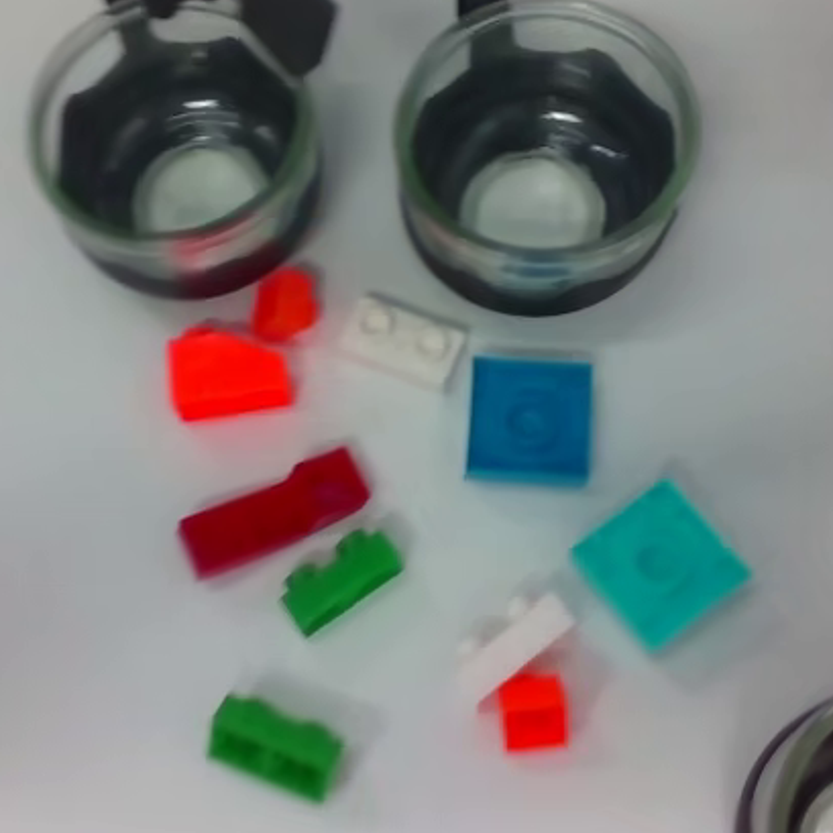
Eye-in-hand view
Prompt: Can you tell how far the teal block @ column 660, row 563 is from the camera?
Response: 30.9 cm

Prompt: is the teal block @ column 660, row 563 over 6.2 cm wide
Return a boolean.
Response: false

